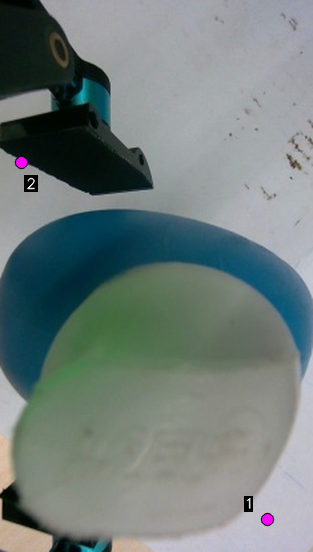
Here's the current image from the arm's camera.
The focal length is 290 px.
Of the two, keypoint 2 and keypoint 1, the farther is keypoint 1.
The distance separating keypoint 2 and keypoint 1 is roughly 353 mm.
